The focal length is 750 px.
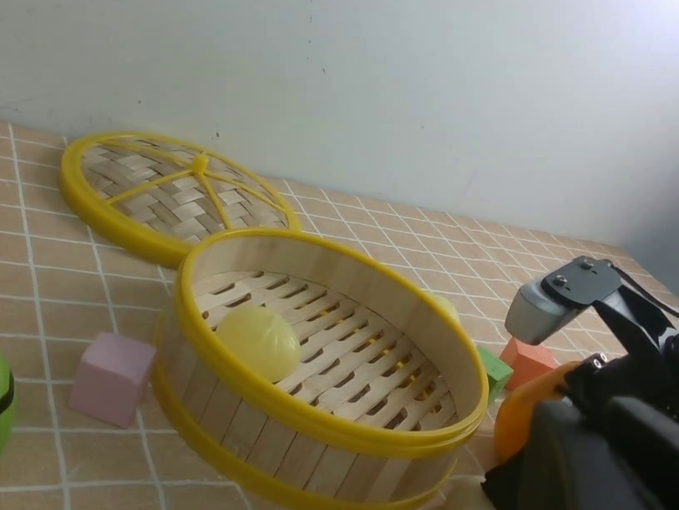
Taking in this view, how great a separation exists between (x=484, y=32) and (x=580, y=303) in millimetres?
560

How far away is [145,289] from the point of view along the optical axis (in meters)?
0.556

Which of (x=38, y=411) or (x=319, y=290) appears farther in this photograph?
(x=319, y=290)

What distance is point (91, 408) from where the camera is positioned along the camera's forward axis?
1.378 ft

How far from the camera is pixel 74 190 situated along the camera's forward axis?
1.988 feet

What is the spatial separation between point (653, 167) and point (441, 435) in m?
0.818

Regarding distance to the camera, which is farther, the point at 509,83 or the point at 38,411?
the point at 509,83

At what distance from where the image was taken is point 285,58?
0.785 meters

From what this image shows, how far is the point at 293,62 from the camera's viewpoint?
791 mm

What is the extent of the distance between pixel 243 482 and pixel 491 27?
2.065 ft

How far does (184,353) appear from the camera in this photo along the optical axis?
0.435 meters

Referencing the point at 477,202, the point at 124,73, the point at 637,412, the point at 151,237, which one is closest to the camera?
the point at 637,412

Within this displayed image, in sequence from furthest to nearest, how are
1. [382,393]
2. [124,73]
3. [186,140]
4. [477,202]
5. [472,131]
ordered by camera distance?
1. [477,202]
2. [472,131]
3. [186,140]
4. [124,73]
5. [382,393]

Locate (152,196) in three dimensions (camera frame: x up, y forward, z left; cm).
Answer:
(4.9, 62.8, 15.7)

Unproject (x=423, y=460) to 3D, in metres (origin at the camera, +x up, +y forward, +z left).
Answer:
(-0.118, 0.435, -0.048)

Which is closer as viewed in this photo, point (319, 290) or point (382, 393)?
point (382, 393)

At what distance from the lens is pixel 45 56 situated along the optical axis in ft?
2.247

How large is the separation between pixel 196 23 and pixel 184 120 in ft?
0.329

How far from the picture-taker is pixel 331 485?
42.0 cm

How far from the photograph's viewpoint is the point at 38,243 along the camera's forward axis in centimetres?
55.0

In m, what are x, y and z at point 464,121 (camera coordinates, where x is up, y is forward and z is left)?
(0.162, 0.931, -0.152)

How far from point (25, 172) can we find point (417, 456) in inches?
16.37

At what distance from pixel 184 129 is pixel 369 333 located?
336 mm
